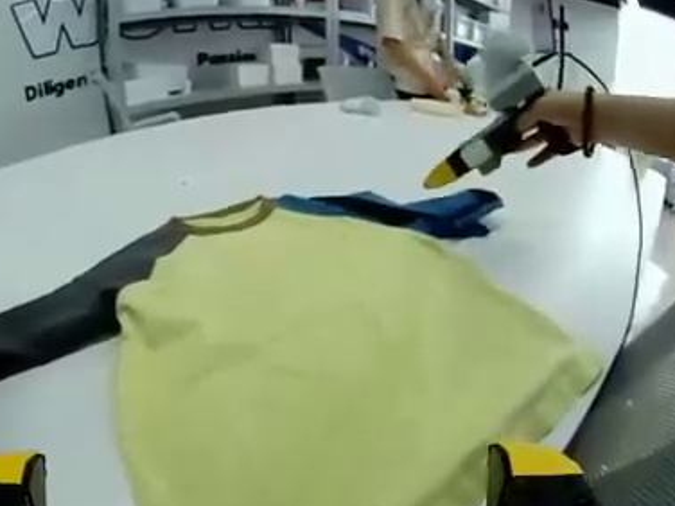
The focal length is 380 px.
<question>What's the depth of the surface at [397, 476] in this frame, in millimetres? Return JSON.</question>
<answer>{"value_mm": 187}</answer>
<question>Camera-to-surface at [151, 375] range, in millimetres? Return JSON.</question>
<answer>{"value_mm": 229}</answer>
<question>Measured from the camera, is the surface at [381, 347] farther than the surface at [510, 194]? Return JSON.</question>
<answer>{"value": false}</answer>
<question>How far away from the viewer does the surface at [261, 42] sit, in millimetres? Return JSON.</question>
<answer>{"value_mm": 2760}</answer>
